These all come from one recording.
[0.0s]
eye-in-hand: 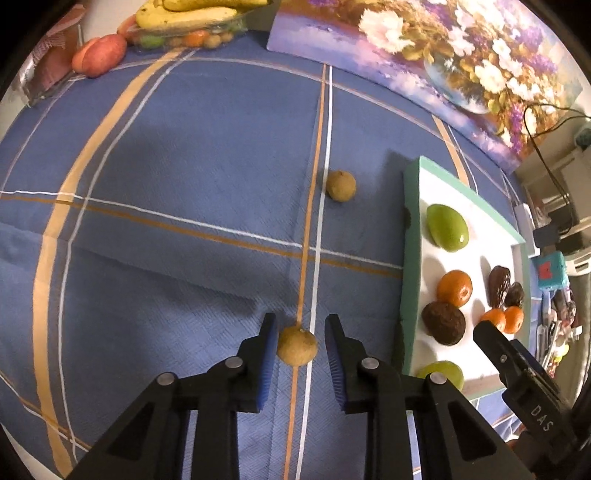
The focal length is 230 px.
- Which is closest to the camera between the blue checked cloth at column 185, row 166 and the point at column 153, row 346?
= point at column 153, row 346
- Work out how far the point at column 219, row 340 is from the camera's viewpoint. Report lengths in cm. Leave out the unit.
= 13.1
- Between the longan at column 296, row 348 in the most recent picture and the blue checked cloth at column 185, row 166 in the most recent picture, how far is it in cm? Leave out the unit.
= 15.3
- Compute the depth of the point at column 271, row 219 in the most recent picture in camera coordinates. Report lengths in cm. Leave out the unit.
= 15.9
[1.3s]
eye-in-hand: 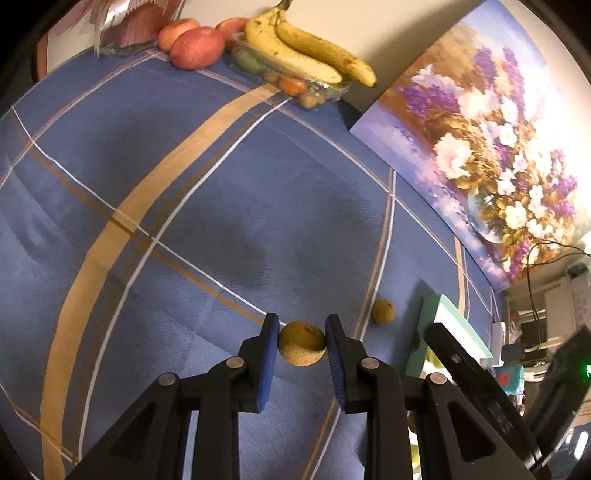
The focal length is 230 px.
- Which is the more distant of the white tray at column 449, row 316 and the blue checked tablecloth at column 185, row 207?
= white tray
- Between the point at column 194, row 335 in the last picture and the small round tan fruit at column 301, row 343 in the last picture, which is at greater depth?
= point at column 194, row 335 in the last picture
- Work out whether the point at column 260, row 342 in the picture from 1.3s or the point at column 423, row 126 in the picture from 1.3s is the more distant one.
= point at column 423, row 126 in the picture from 1.3s
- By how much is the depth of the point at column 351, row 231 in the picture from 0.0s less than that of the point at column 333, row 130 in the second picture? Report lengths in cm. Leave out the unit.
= 10.6
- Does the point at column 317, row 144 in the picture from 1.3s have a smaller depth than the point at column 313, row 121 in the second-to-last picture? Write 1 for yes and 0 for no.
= 0
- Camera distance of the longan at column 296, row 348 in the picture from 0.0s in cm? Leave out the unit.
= 12.4
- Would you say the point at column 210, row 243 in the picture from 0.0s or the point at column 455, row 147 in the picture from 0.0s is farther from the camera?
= point at column 455, row 147 in the picture from 0.0s
